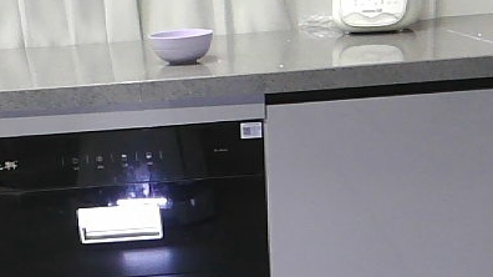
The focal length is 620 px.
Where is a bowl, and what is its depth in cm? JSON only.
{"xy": [184, 45], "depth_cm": 121.9}
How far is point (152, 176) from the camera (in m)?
1.20
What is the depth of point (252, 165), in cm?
119.7
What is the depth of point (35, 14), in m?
1.70
